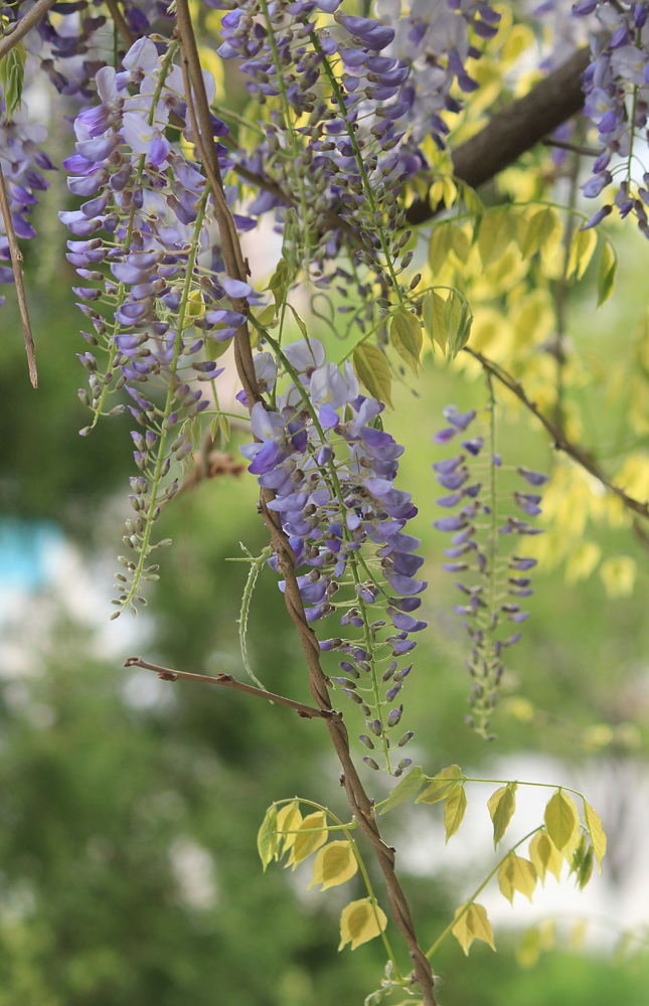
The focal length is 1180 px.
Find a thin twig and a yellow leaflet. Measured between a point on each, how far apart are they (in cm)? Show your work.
Thin twig: pixel (236, 687), depth ≈ 58.9 cm
Yellow leaflet: pixel (595, 833), depth ≈ 63.6 cm
Gap across the image ≈ 20.9 cm
Depth gap = 63.6 - 58.9 = 4.7 cm
Total distance = sqrt(gap across the image^2 + depth gap^2) = sqrt(20.9^2 + 4.7^2) = 21.4 cm
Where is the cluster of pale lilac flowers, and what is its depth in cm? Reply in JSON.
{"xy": [341, 523], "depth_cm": 57.3}
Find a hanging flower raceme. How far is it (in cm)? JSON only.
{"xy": [148, 276], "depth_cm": 54.8}
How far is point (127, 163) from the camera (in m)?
0.568
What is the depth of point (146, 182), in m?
0.588
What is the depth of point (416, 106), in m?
0.769
